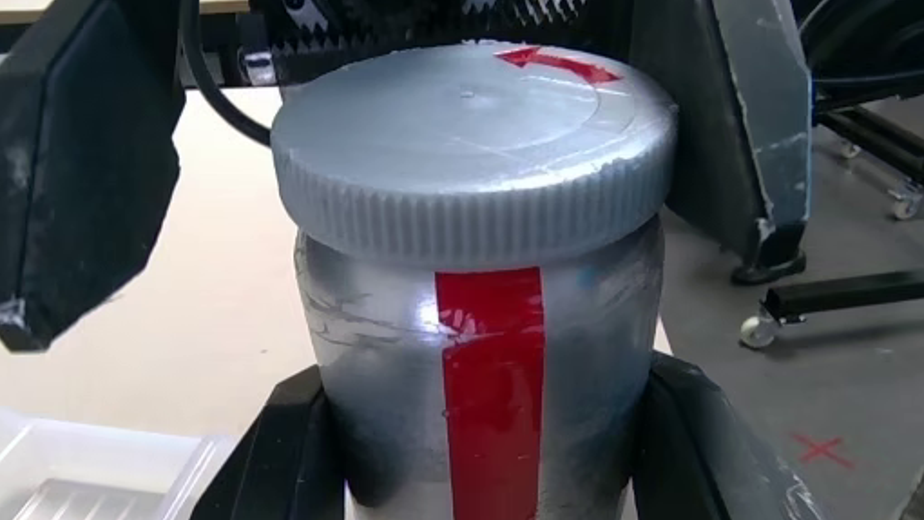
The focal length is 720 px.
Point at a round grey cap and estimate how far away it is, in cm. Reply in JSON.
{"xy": [473, 156], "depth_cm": 8.0}
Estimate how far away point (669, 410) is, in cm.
10.1
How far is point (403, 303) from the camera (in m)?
0.084
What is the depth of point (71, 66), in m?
0.093
